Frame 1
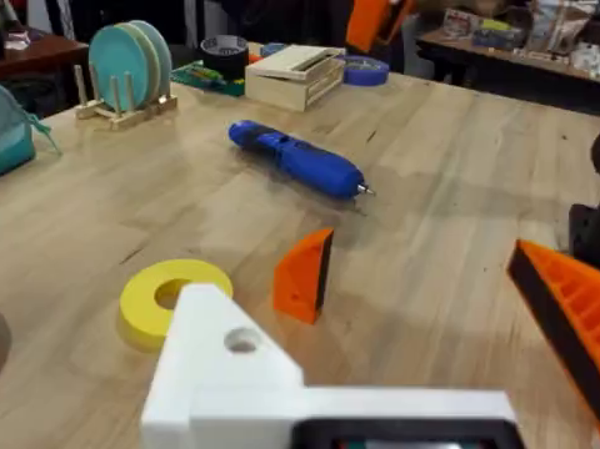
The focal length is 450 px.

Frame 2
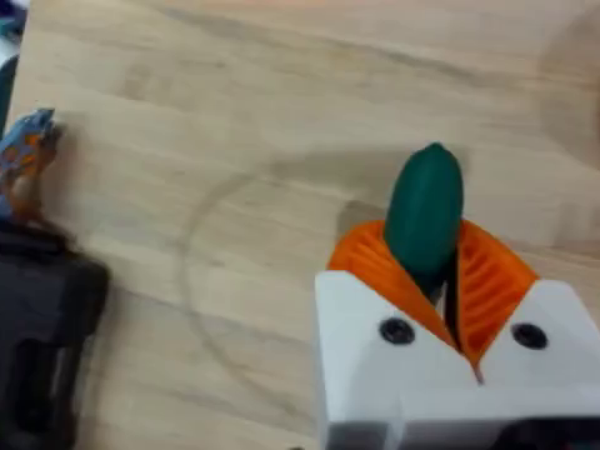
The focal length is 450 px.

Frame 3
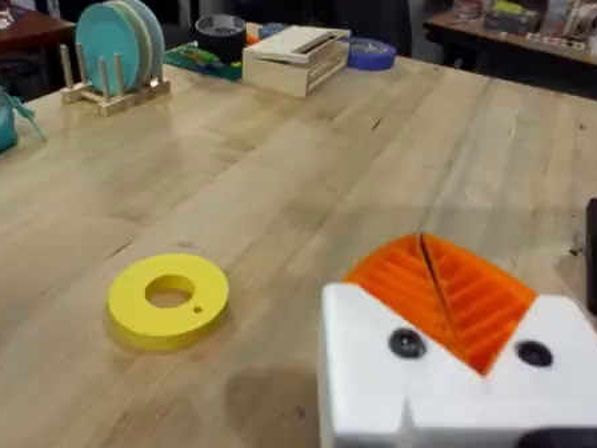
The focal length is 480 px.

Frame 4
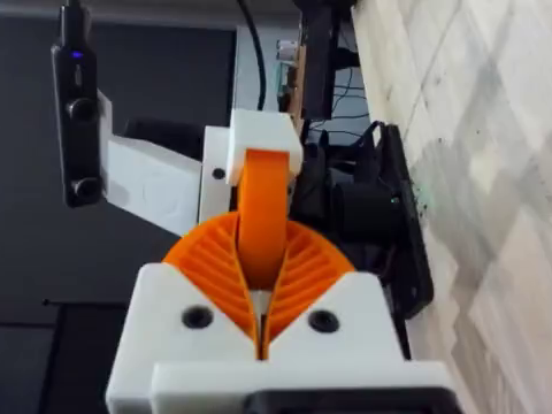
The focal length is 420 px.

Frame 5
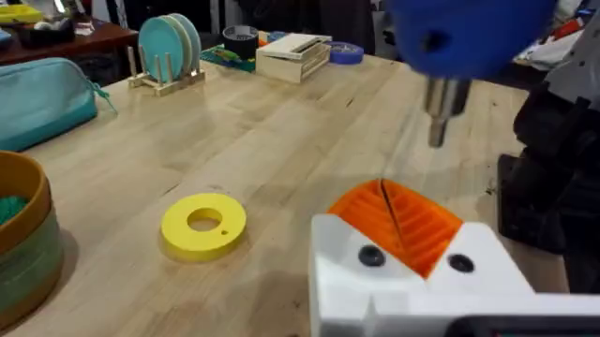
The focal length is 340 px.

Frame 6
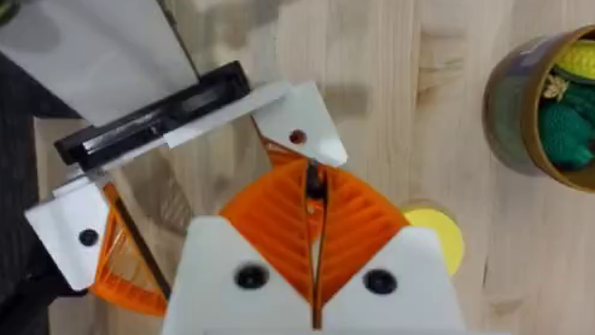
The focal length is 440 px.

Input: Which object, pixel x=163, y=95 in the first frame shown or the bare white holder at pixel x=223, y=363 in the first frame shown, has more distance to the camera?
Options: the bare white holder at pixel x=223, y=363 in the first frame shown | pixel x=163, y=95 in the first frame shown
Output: pixel x=163, y=95 in the first frame shown
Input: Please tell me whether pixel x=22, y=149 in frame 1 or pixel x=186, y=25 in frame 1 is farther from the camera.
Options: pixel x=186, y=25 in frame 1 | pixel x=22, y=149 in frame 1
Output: pixel x=186, y=25 in frame 1
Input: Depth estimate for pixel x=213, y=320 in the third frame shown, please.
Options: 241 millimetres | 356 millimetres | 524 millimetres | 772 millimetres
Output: 356 millimetres
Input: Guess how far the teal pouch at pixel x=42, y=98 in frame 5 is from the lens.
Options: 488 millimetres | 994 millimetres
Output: 488 millimetres
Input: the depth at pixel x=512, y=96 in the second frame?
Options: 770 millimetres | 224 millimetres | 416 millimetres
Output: 416 millimetres
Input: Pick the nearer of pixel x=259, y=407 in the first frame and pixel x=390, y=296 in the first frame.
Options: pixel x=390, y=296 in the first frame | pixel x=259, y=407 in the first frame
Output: pixel x=259, y=407 in the first frame
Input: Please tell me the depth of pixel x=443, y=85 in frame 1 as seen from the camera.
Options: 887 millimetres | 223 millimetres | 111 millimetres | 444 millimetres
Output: 887 millimetres
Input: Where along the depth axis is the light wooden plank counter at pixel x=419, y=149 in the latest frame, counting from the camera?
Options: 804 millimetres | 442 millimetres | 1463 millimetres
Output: 442 millimetres
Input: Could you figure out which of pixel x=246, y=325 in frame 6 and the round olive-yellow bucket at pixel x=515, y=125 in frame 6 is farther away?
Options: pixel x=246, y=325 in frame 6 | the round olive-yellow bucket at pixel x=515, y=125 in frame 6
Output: the round olive-yellow bucket at pixel x=515, y=125 in frame 6
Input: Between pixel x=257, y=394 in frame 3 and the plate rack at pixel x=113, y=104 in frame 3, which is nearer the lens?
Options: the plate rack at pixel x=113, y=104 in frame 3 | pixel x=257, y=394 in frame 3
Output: pixel x=257, y=394 in frame 3
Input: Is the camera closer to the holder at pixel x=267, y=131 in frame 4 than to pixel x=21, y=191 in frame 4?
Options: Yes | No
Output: Yes
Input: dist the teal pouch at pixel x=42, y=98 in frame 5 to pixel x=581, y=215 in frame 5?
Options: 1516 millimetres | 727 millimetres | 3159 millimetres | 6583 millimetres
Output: 727 millimetres
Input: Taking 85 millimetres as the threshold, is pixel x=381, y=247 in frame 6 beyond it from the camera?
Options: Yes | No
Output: Yes
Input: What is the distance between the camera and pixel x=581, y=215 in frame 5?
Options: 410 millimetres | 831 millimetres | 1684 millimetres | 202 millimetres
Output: 410 millimetres
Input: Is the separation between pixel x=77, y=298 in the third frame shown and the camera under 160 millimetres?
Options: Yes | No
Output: No
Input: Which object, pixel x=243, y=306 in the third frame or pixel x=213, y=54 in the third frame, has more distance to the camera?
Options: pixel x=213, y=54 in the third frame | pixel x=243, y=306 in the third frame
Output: pixel x=213, y=54 in the third frame
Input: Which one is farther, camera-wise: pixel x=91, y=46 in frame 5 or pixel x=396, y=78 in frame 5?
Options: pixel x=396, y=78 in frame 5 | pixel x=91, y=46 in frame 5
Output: pixel x=91, y=46 in frame 5
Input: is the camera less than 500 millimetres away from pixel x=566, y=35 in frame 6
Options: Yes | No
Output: Yes
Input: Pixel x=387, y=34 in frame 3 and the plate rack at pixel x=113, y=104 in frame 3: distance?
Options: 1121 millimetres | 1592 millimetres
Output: 1121 millimetres
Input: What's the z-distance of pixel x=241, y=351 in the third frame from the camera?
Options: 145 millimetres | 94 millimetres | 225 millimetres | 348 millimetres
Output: 348 millimetres
